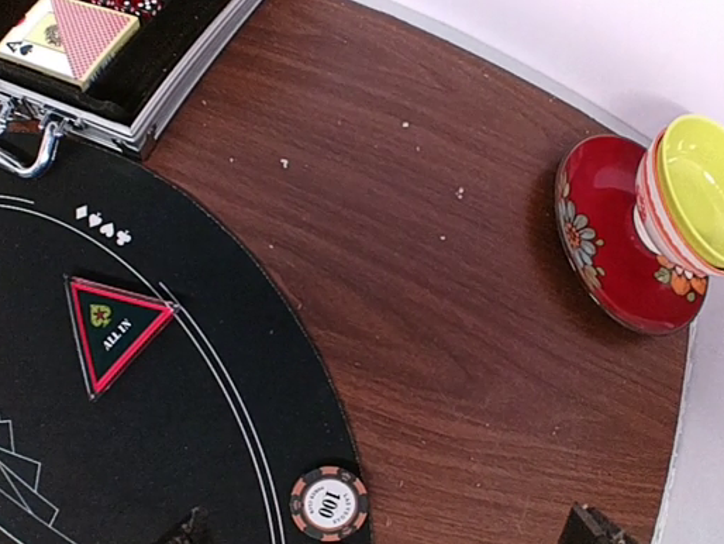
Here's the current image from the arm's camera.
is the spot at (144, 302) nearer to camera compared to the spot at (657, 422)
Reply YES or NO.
YES
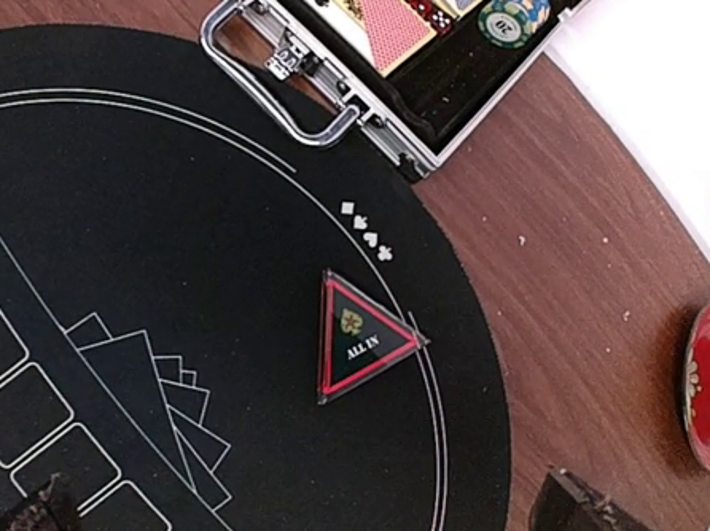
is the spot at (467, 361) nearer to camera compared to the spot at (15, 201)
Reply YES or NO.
NO
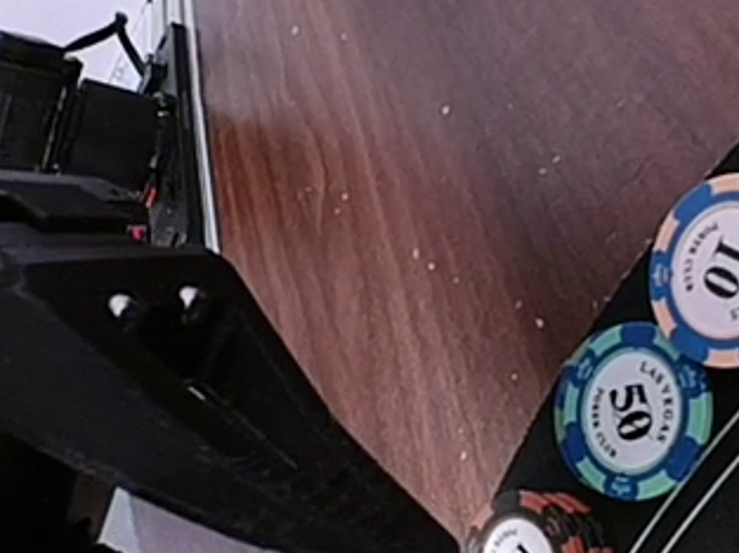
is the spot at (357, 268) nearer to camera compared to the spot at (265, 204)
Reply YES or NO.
YES
